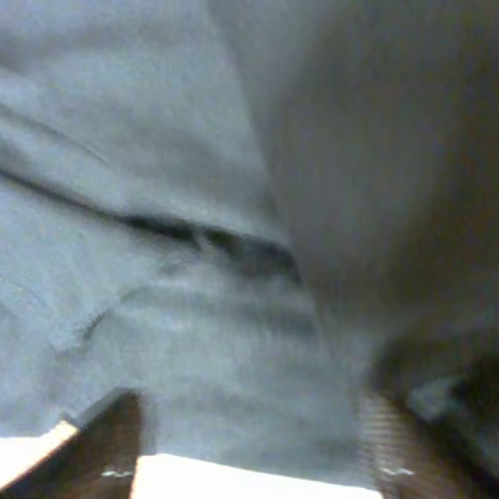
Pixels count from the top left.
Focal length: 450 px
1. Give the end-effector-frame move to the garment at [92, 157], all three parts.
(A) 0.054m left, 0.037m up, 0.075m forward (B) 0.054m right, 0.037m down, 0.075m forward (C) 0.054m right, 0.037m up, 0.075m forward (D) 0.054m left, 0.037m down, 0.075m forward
A
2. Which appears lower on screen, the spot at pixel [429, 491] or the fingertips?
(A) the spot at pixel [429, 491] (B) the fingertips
A
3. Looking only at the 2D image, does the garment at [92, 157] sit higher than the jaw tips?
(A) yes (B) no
A
